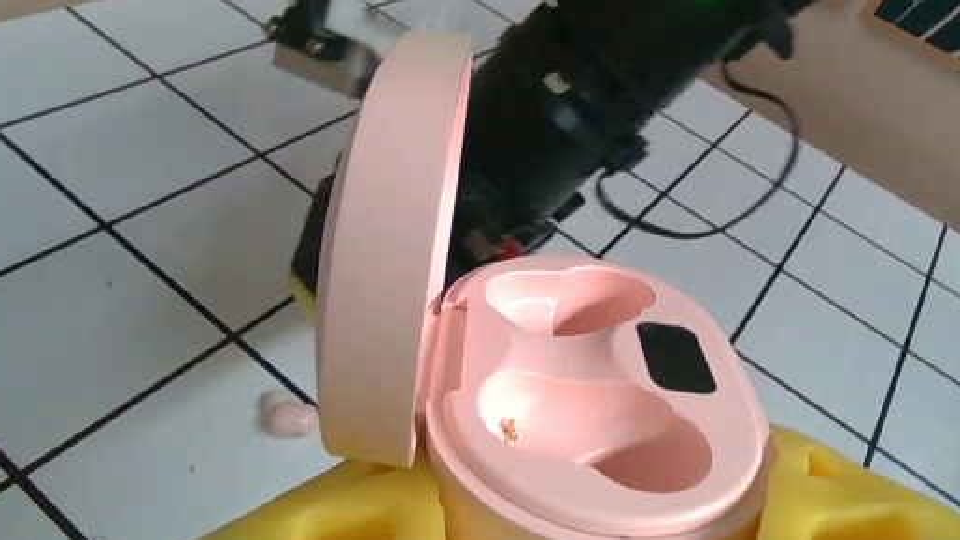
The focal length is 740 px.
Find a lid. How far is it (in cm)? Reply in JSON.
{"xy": [398, 266], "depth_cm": 7.0}
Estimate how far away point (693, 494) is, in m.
0.071
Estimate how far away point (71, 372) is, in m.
0.326
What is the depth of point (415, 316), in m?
0.070
